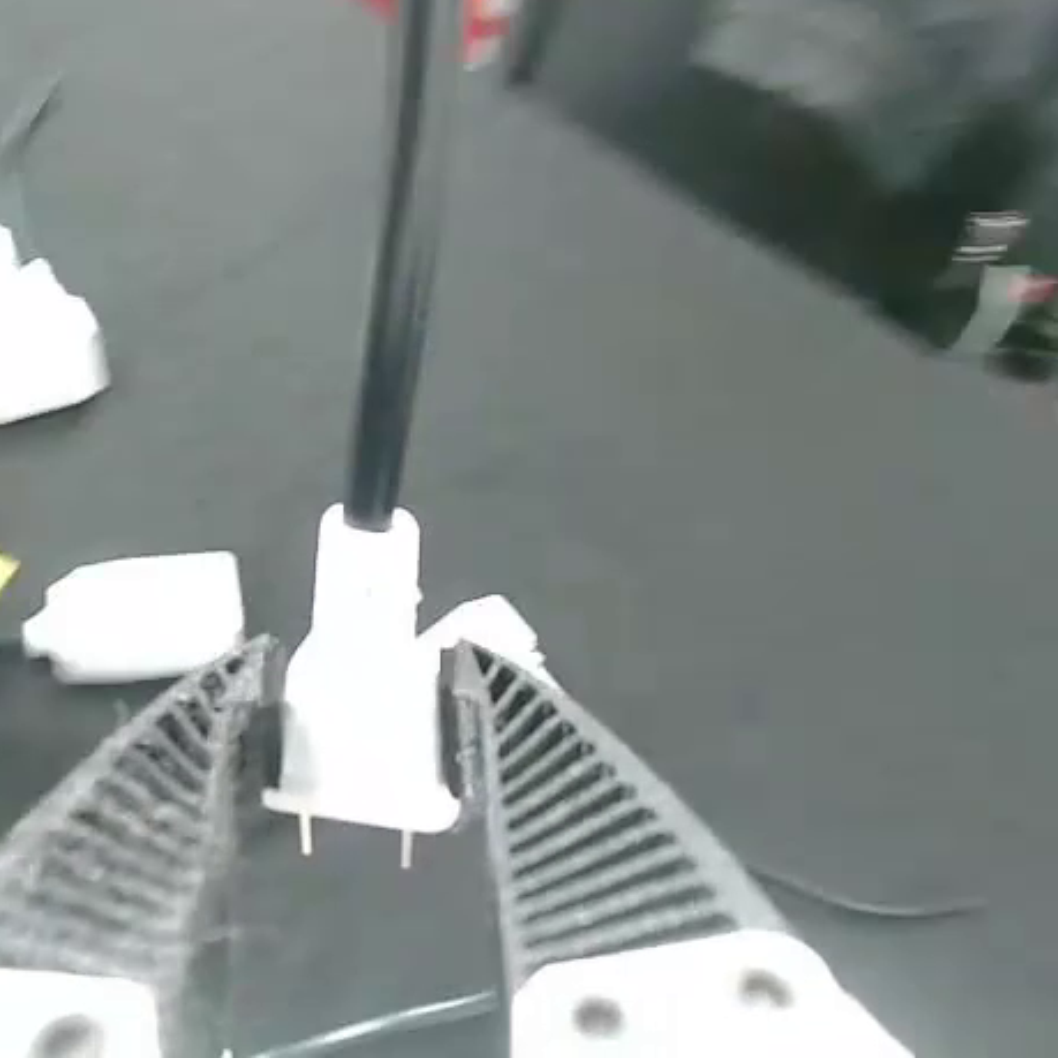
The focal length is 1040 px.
Roughly how long would you say the small white plug at (x=125, y=618) is (centimetres)?
Answer: I'd put the small white plug at (x=125, y=618) at 6.2 cm.
i wonder if the small white plug at (x=125, y=618) is wider than 5.5 cm
Write 1 for yes and 0 for no.
Answer: 0
